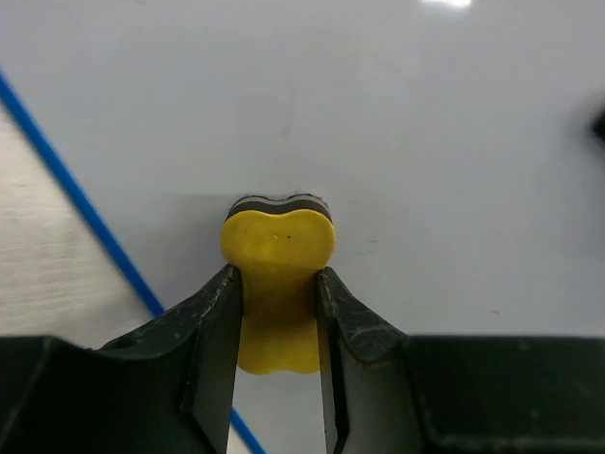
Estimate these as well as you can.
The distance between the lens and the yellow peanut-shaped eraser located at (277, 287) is 14.0 centimetres.
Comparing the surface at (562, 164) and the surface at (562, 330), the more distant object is the surface at (562, 330).
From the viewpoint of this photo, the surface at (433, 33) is 13.1 centimetres away.
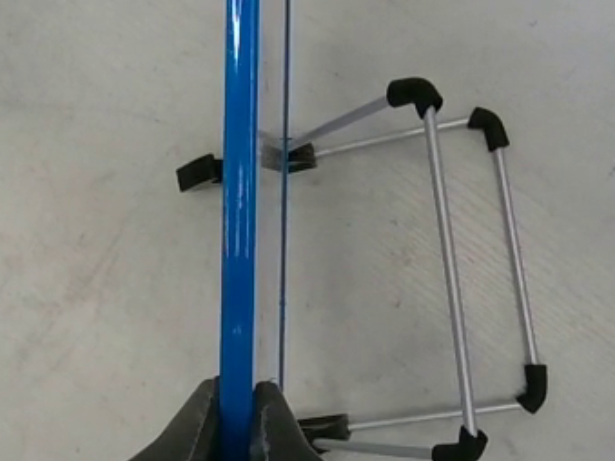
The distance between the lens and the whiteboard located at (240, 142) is 12.6 centimetres.
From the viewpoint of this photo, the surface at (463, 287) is 38.0 centimetres away.
